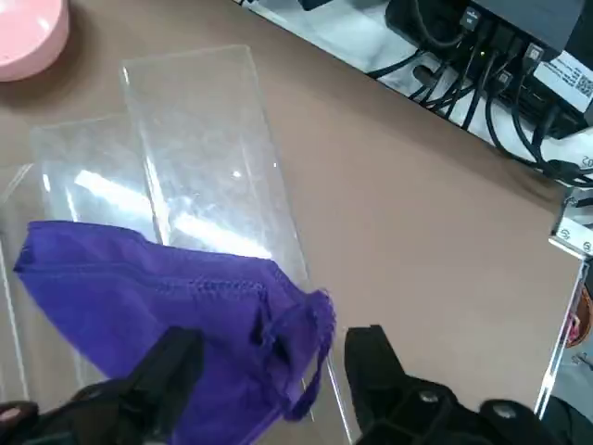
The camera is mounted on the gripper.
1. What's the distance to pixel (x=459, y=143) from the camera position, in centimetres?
Roughly 40.5cm.
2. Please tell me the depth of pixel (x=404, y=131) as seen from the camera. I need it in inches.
Depth: 15.6in.
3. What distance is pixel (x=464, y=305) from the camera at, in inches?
About 15.0in.
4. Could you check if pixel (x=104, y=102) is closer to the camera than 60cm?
yes
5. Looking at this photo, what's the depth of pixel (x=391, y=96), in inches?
About 15.7in from the camera.
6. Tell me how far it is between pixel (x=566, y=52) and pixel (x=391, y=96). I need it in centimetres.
I'd say 18.9cm.
